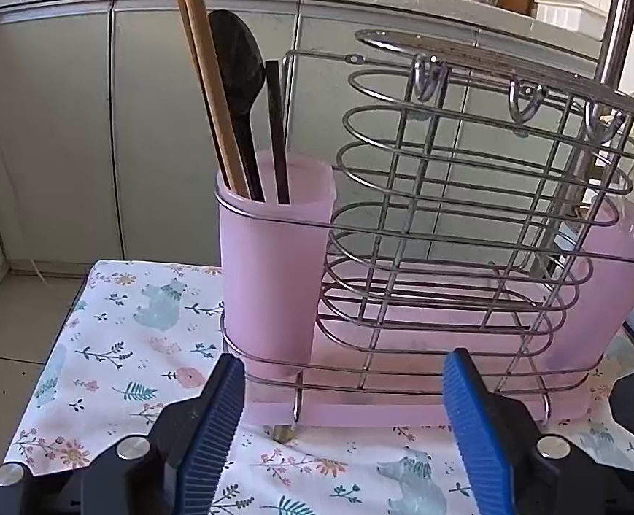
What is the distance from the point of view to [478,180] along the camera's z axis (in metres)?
1.058

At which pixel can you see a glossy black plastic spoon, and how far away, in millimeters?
(237,71), 209 millimeters

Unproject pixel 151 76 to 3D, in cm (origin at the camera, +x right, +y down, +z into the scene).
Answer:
(-35.2, -37.5, 84.7)

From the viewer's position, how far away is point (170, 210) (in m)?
1.024

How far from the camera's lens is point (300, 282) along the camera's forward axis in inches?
8.92

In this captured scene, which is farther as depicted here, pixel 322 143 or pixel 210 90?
pixel 322 143

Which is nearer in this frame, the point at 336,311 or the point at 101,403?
the point at 101,403

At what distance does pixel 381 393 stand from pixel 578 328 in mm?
134

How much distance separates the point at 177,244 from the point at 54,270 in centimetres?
38.2

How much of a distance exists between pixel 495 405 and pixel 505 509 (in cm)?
2.9

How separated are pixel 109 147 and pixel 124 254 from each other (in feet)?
0.939

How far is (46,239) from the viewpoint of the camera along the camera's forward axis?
1027 millimetres

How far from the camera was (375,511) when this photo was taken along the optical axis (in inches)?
9.24

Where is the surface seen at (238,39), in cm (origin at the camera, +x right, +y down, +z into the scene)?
(-4.1, -11.0, 20.7)

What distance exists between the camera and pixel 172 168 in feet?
3.173

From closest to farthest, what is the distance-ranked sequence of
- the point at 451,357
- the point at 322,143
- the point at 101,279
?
the point at 451,357
the point at 101,279
the point at 322,143

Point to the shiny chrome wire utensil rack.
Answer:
(478,203)

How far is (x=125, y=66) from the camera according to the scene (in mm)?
826

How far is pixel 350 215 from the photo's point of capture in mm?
1091
